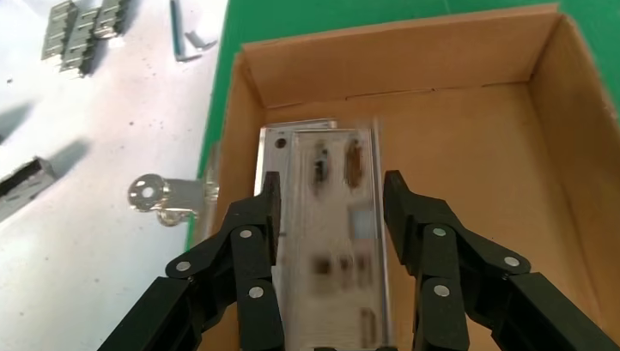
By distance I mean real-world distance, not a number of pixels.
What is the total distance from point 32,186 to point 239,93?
0.328 meters

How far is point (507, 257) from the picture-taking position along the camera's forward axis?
0.109 meters

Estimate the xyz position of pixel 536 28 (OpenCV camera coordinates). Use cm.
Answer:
(11.9, -7.8, 19.6)

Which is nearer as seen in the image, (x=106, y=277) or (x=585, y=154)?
(x=585, y=154)

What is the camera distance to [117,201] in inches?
15.26

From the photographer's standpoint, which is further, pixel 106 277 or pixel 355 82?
pixel 106 277

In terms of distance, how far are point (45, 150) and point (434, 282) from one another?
493mm

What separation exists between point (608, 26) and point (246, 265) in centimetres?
27.9

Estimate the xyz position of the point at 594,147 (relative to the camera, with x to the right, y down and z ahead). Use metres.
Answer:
(0.132, -0.013, 0.173)

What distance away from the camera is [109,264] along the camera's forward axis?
0.356 m

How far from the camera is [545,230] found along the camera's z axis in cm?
19.1

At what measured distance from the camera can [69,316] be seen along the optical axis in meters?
0.340

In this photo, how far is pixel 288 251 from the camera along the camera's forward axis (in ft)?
0.643

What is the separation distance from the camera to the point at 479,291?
0.367 ft

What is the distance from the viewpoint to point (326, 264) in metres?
0.191

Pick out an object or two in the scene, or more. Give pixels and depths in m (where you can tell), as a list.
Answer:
- cardboard box (457,136): 0.221 m
- metal clip (162,196)

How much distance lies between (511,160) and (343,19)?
6.21 inches

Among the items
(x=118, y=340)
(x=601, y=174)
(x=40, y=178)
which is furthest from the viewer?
(x=40, y=178)
